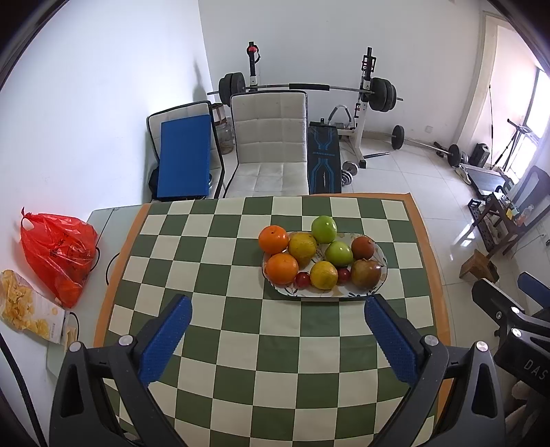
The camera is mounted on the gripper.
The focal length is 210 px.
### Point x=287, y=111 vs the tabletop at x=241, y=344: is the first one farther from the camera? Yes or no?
Yes

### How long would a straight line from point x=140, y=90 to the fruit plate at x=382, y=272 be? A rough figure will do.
1.38 m

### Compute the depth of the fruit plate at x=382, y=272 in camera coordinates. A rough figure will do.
0.41 m

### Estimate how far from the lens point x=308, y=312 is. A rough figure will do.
0.40 m

